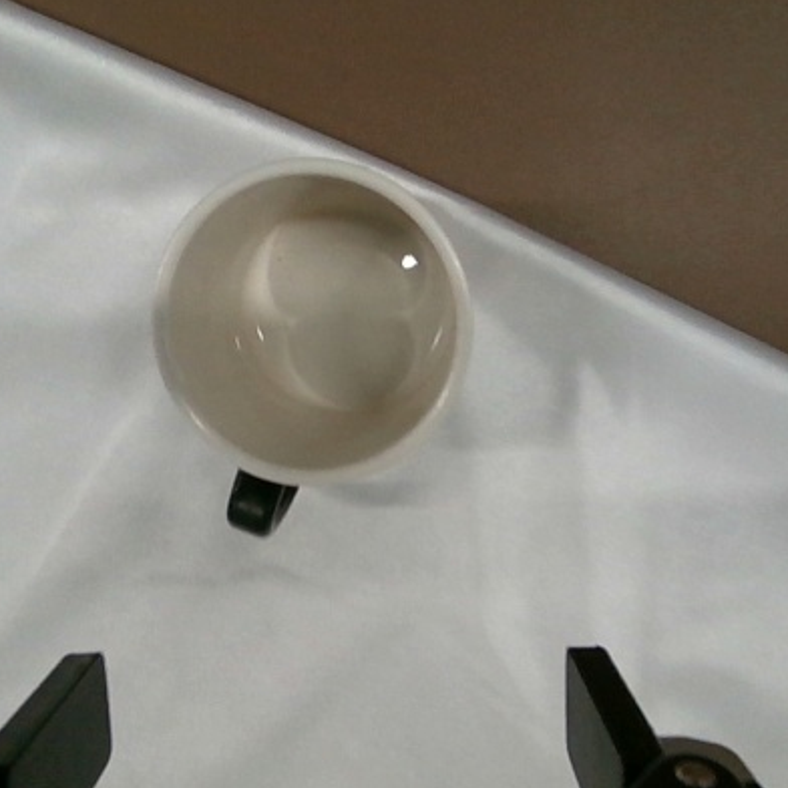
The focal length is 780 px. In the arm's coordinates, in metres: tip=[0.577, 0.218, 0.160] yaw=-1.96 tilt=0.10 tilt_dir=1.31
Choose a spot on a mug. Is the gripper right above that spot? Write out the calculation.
Mug: pixel (312, 318)
Where the gripper would land: (400, 472)
Offset right in the picture ≈ -0.035 m
Offset up in the picture ≈ 0.064 m
Picture right, in the arm's axes = (cos(yaw), sin(yaw)) = (cos(-1.96), sin(-1.96)) = (-0.379, -0.925)
Picture up, in the arm's axes = (-sin(yaw), cos(yaw)) = (0.925, -0.379)
Move = offset right × picture right + offset up × picture up = -0.035 × (-0.379, -0.925) + 0.064 × (0.925, -0.379) = (0.072, 0.008) m
New position = tip + move = (0.577, 0.218) + (0.072, 0.008) = (0.649, 0.226) m
Distance to move = √(0.072² + 0.008²) = 0.072 m
Lined up (within 0.02 m)? 0.072 ≥ 0.02, so no
